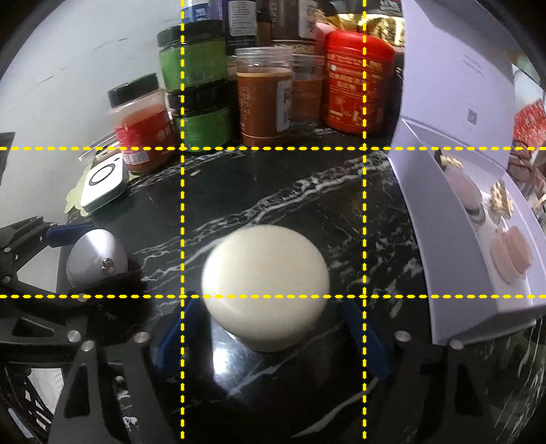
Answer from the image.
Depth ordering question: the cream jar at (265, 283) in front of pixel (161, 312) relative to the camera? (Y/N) Y
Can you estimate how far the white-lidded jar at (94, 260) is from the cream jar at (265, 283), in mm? 113
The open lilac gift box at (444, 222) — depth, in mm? 112
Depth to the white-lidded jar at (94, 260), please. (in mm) 99
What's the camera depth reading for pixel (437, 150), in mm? 184
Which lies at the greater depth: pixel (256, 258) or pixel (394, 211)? pixel (394, 211)
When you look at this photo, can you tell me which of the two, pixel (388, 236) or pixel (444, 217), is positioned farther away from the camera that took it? pixel (388, 236)
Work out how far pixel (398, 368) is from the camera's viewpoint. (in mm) 49
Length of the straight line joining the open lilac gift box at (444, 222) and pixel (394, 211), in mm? 59
